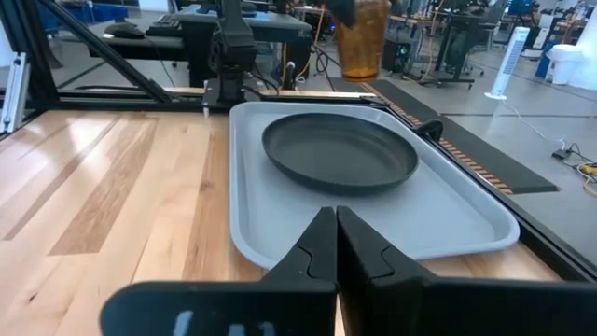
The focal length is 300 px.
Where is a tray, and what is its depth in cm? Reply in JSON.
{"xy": [438, 217], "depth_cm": 36.8}
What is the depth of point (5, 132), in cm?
50.1
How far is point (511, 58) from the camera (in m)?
3.664
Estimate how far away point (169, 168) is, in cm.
44.2
